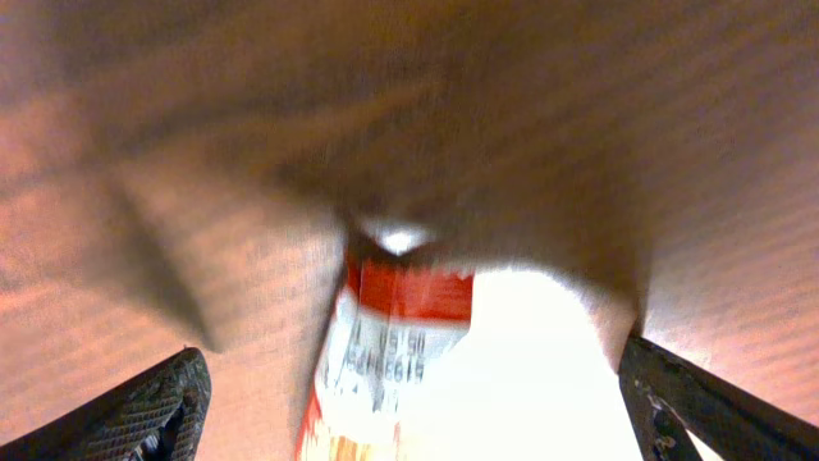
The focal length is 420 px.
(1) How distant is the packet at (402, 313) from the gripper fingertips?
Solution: 2 cm
